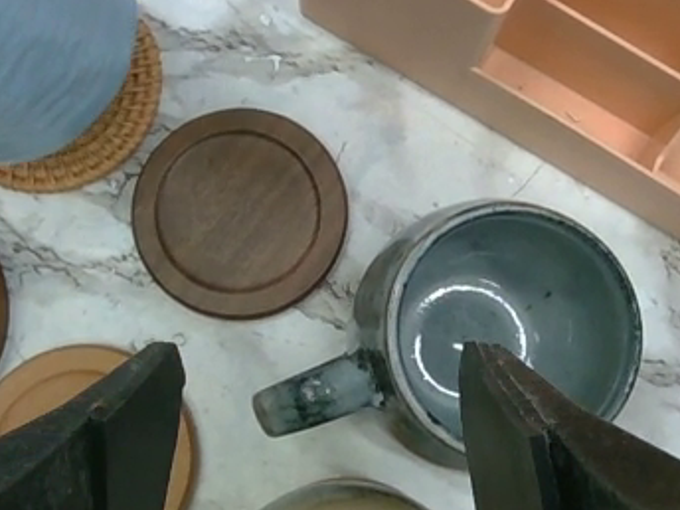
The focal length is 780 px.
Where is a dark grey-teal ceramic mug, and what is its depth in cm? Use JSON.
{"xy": [512, 275], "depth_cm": 30.6}
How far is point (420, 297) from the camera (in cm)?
31.4
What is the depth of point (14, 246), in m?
0.324
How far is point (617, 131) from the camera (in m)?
0.333
